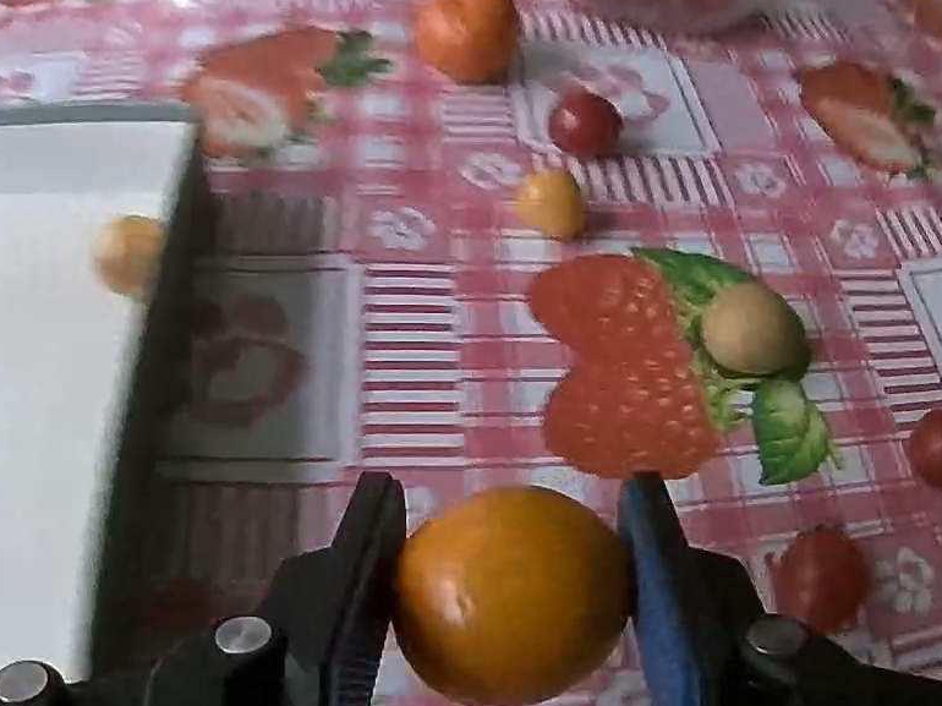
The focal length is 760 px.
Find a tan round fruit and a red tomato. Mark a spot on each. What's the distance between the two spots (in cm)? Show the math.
Tan round fruit: at (750, 330), depth ≈ 19.7 cm
Red tomato: at (941, 447), depth ≈ 18.4 cm
Difference across the image ≈ 6.4 cm
Depth difference = 19.7 - 18.4 = 1.3 cm
Straight-line distance = √(difference across the image² + depth difference²) = √(6.4² + 1.3²) = 6.5 cm
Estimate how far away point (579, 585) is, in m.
0.095
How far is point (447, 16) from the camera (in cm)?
26.7
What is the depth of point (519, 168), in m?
0.258
